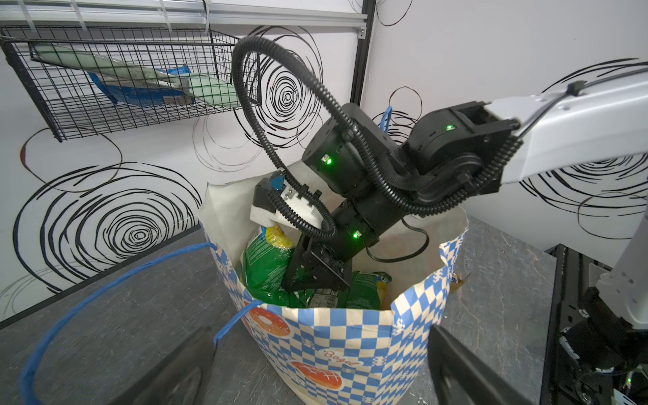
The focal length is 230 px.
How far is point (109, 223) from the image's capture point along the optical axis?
47.5 centimetres

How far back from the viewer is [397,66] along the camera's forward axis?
734mm

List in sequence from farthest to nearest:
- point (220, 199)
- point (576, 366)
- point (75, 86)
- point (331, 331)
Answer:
point (576, 366) → point (75, 86) → point (220, 199) → point (331, 331)

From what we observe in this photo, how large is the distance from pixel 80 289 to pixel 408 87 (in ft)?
3.139

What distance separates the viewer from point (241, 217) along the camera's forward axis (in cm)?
34.0

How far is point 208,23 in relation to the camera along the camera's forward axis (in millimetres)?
411

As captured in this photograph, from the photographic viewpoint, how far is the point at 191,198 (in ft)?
1.891

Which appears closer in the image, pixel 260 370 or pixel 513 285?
pixel 260 370

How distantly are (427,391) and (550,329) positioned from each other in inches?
11.87

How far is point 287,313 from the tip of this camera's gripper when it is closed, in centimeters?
7.7

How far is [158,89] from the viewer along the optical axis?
0.333 metres

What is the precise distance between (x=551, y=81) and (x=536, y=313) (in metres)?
0.481

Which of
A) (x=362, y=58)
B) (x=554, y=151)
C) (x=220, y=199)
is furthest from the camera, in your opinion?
(x=362, y=58)

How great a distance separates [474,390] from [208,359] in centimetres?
9.2

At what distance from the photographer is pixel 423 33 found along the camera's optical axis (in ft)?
2.135

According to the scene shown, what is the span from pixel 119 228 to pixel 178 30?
1.291 ft

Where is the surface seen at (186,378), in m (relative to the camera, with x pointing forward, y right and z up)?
(0.075, -0.045, -0.054)

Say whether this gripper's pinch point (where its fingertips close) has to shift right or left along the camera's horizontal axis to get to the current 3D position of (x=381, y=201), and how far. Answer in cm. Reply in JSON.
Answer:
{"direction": "right", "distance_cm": 6.4}

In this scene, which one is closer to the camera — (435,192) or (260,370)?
(435,192)

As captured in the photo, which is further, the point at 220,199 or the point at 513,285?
the point at 513,285

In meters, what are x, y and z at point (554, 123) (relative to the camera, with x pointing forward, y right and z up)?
(0.183, 0.188, 0.063)

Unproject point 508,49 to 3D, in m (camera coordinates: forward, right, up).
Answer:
(0.542, 0.448, 0.352)

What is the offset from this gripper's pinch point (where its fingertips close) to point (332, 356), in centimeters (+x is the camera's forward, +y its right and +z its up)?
(8.6, 1.0, -6.1)

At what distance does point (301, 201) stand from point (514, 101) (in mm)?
232

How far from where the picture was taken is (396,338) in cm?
17.0

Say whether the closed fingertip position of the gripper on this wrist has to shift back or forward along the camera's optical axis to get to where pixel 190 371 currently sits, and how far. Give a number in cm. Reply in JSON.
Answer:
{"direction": "back", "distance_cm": 1.7}

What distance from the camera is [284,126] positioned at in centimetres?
70.5
